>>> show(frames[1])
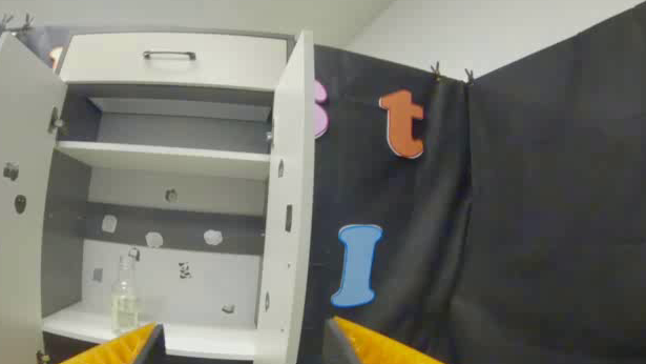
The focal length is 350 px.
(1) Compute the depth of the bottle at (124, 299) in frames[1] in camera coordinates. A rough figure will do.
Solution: ~54 centimeters
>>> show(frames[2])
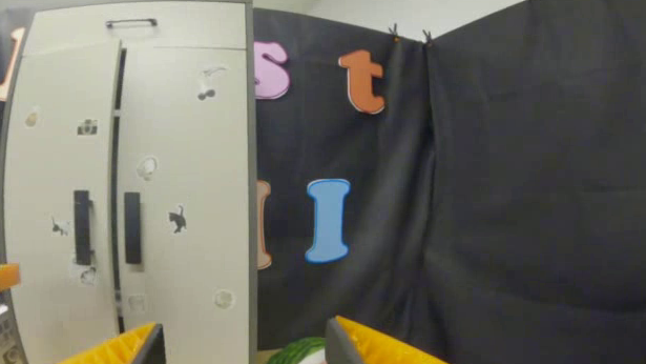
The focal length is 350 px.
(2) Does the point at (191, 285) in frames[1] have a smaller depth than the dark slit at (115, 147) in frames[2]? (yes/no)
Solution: no
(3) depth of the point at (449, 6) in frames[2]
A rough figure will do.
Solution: ~137 centimeters
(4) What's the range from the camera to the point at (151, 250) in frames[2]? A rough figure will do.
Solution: ~56 centimeters
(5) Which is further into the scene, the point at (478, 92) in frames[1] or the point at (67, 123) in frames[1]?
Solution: the point at (478, 92) in frames[1]
